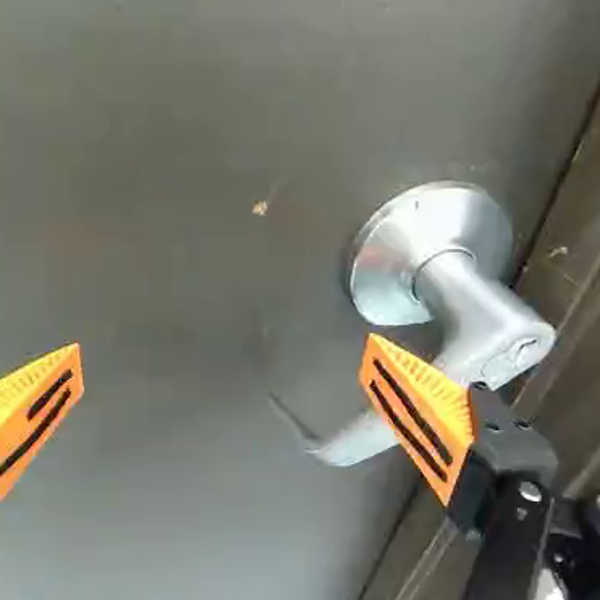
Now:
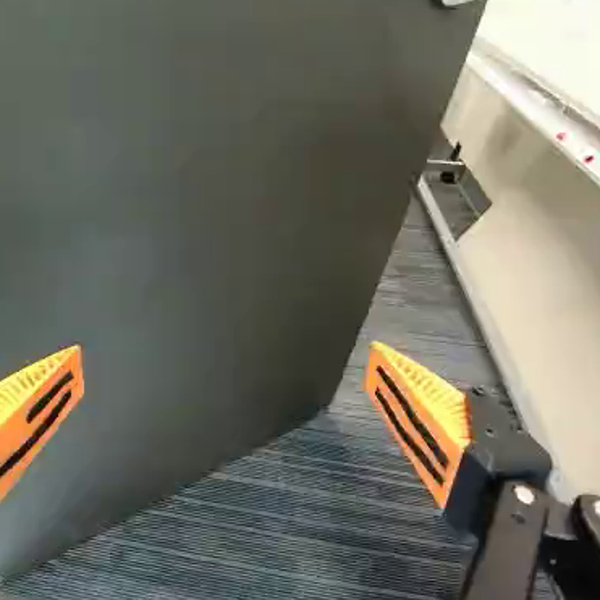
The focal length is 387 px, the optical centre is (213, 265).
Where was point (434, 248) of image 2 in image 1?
hidden
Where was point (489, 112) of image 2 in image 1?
hidden
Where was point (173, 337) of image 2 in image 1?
hidden
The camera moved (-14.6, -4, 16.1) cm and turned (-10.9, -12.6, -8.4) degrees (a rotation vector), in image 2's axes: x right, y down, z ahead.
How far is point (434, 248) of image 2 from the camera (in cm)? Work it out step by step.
In image 1: hidden, so can't triangulate
Depth by eye ≈ 156.1 cm
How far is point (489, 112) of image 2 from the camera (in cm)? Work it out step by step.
In image 1: hidden, so can't triangulate
Depth by eye ≈ 158.3 cm
